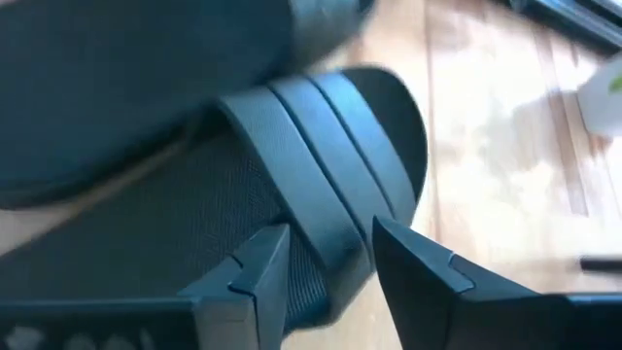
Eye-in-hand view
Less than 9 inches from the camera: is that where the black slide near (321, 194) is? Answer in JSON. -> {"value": true}
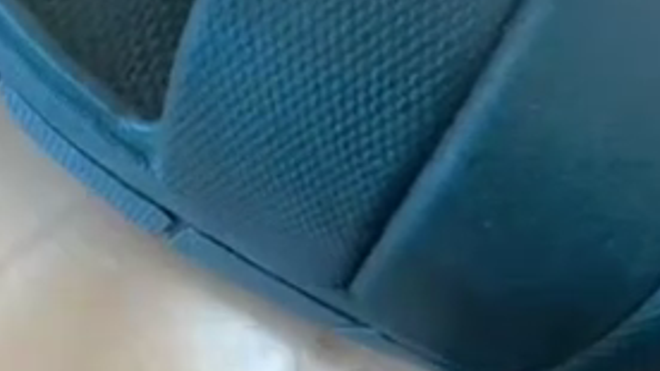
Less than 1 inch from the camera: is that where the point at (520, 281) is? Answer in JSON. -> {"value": false}
